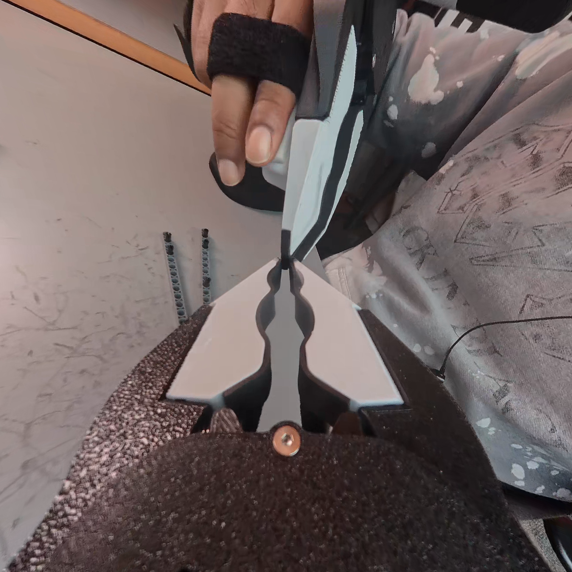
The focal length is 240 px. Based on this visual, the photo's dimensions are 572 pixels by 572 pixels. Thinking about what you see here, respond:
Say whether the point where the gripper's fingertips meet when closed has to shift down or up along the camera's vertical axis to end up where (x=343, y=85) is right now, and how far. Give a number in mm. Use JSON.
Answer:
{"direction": "up", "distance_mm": 77}

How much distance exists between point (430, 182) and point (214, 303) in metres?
0.299

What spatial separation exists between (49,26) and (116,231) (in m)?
0.482

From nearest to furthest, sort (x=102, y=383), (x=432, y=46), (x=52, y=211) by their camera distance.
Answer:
(x=102, y=383) < (x=52, y=211) < (x=432, y=46)

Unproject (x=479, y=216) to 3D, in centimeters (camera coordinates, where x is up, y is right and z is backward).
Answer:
(6.5, 18.3, -22.7)

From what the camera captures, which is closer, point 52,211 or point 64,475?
point 64,475

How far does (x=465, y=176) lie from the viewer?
0.252 metres

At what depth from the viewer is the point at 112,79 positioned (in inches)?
14.98

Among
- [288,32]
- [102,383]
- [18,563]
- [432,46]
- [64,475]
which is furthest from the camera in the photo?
[432,46]

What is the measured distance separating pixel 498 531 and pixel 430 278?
23.5 centimetres

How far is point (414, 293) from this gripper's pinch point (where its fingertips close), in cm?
16.3

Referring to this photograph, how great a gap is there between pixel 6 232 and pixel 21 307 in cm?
6.9

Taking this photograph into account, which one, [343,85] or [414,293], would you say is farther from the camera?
[414,293]

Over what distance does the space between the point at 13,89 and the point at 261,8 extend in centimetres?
35.5

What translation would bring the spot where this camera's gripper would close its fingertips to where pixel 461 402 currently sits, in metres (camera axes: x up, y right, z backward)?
(-0.115, 0.152, -0.054)

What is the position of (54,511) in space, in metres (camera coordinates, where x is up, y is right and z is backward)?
(-0.042, -0.043, -0.045)

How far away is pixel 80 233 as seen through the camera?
0.202 metres

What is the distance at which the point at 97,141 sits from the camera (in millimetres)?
280

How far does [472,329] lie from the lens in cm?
19.4

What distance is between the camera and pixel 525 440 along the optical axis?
18.8 centimetres

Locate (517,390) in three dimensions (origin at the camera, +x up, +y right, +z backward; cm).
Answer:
(-8.0, 17.9, -18.5)

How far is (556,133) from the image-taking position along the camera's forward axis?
208 mm

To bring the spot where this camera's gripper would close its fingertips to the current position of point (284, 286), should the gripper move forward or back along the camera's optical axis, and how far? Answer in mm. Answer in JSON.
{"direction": "forward", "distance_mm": 116}

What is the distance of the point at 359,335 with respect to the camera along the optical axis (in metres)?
0.084

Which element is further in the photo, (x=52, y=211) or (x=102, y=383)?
(x=52, y=211)

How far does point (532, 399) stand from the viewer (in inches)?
7.05

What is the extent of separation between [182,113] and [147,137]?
5.28 inches
